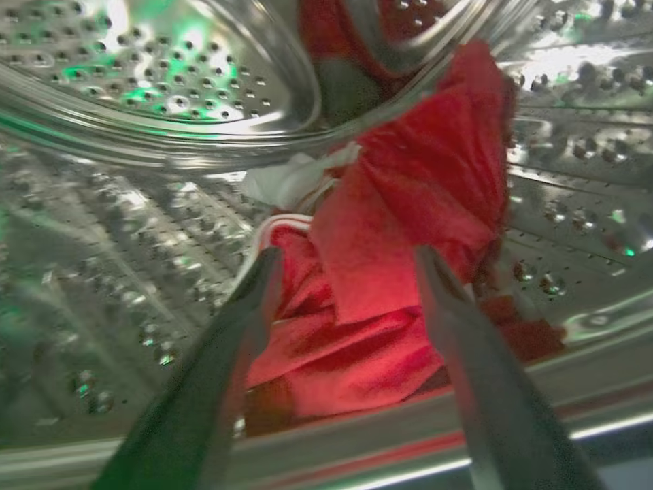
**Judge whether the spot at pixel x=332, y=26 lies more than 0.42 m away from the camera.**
nope

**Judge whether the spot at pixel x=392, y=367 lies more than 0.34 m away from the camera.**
nope

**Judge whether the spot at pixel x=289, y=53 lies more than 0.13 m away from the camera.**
yep

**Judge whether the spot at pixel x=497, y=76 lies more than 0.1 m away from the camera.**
yep

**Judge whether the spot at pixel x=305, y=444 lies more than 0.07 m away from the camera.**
yep

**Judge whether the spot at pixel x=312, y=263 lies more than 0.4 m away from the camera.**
nope

